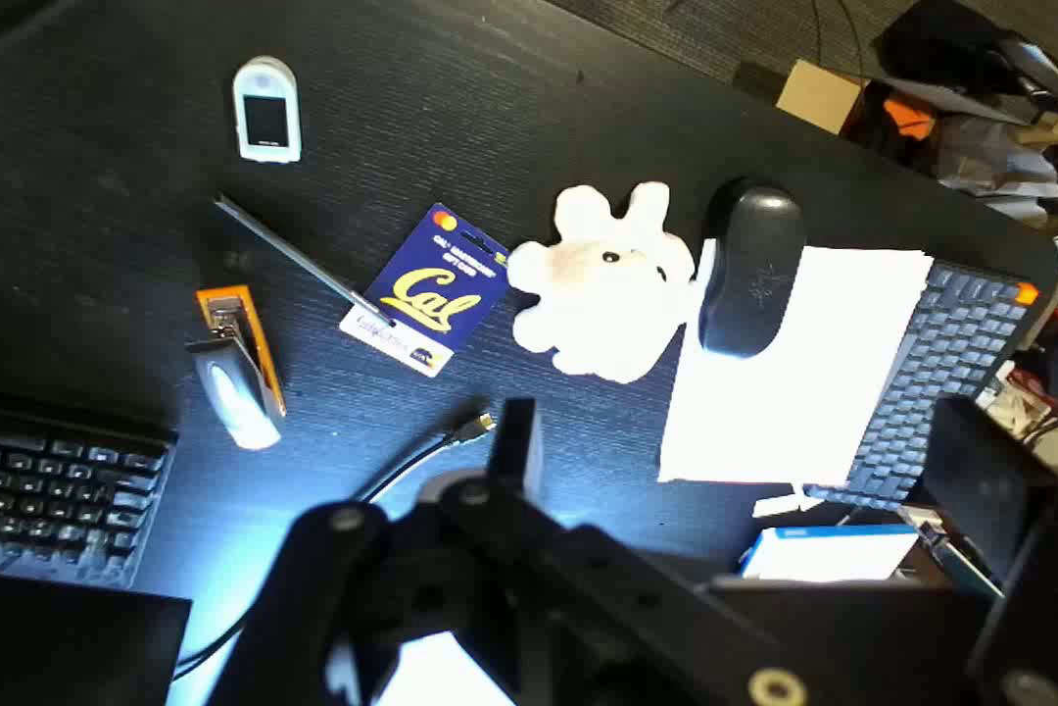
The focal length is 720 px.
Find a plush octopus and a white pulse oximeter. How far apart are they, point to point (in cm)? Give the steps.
Plush octopus: at (601, 285), depth ≈ 53.8 cm
White pulse oximeter: at (266, 107), depth ≈ 46.8 cm
Difference across the image ≈ 24.3 cm
Depth difference = 53.8 − 46.8 = 7.0 cm
Straight-line distance = √(difference across the image² + depth difference²) = √(24.3² + 7.0²) = 25.3 cm
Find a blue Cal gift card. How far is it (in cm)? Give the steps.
Location: (429, 285)
Opposite edges: (386, 353), (482, 231)
Size in the image = √((482 − 386)² + (353 − 231)²) = 155 px
Physical size ≈ 13.5 cm
Depth = focal length × physical size / size in the image = 720 × 13.5 / 155 = 62.7 cm
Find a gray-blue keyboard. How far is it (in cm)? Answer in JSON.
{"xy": [953, 354], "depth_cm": 75.2}
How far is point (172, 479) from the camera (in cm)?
62.3
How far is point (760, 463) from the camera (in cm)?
79.4
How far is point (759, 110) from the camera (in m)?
0.588
